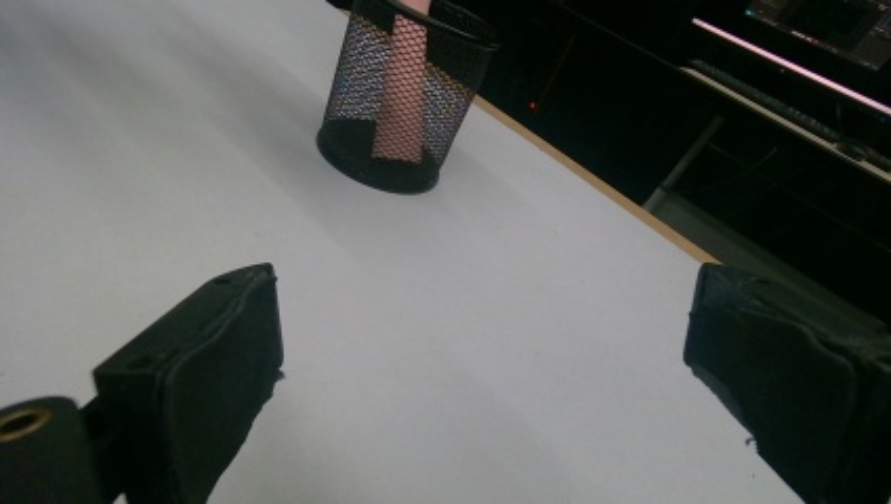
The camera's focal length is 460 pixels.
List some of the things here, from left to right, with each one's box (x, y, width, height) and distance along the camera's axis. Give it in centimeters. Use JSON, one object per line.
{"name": "black mesh pen holder", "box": [317, 0, 181, 193], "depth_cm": 24.0}
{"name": "pink stick", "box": [372, 0, 59, 164], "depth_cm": 25.5}
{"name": "black keyboard", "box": [691, 59, 152, 84], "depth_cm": 132.4}

